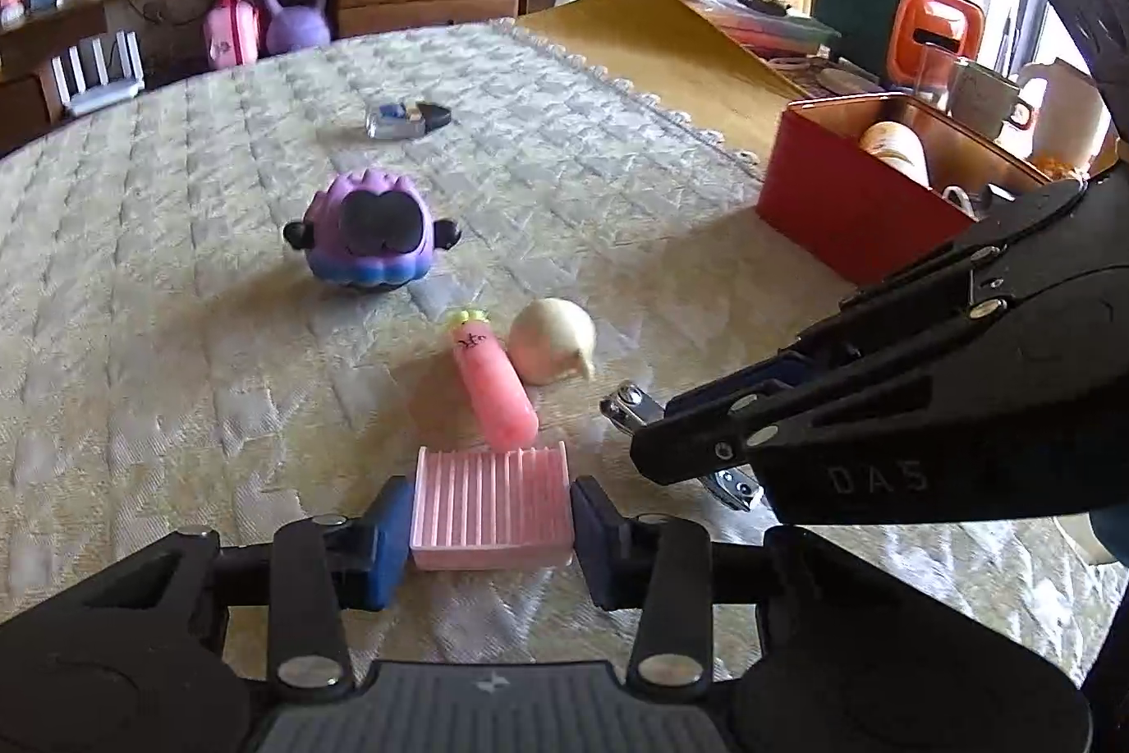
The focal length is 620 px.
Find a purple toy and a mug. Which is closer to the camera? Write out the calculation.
Purple toy: at (367, 231), depth: about 21.4 cm
Mug: at (983, 98), depth: about 47.4 cm
Comparison: 21.4 < 47.4
Answer: purple toy
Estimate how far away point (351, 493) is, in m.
0.18
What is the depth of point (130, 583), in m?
0.07
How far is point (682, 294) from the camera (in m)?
0.26
